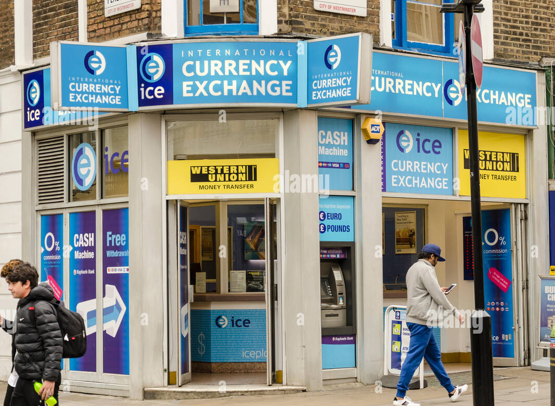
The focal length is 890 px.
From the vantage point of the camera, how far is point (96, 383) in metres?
12.3

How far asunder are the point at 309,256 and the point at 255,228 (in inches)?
50.5

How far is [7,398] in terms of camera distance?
7655mm

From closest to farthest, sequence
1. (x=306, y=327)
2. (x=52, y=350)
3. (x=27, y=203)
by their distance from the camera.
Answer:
(x=52, y=350)
(x=306, y=327)
(x=27, y=203)

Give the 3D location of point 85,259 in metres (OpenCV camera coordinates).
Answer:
(-2.73, 0.81, 12.71)

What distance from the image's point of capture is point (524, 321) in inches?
540

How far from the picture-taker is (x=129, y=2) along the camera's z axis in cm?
1215

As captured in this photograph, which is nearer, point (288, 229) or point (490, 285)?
point (288, 229)

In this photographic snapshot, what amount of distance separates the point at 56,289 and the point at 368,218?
15.2 feet

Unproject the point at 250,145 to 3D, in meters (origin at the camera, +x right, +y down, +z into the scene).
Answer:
(-0.36, -0.77, 11.86)

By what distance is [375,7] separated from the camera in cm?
1246

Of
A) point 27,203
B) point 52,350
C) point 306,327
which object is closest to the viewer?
point 52,350

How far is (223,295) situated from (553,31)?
6.85 m

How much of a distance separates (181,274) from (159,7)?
358 cm

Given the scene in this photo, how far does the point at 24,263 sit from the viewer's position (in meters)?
7.80

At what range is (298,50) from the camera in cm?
1163

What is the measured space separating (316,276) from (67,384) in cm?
401

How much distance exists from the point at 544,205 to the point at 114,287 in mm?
6788

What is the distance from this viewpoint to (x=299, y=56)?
11.6 m

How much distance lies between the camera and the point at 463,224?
1436cm

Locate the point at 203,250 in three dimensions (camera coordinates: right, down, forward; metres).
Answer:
(-1.09, 0.70, 13.12)

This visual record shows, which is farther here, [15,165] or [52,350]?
[15,165]
